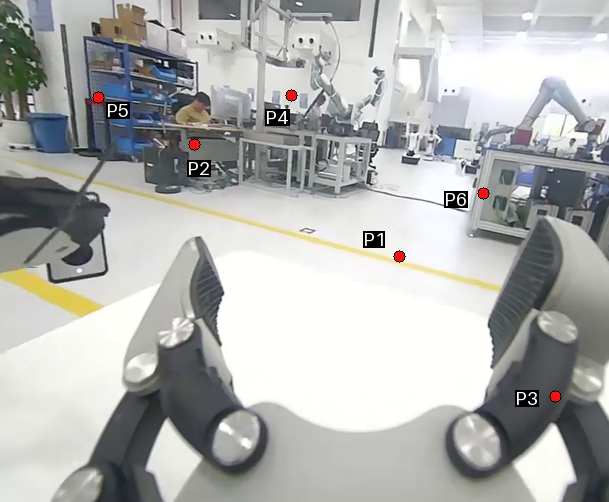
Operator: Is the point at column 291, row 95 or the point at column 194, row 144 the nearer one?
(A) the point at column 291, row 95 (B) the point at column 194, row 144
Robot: B
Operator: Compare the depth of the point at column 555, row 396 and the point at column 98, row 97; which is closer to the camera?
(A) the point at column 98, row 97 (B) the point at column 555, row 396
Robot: B
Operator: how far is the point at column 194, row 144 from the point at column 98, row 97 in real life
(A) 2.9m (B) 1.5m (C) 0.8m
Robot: B
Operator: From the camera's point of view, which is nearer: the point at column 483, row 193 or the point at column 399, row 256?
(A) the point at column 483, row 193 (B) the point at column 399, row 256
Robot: B
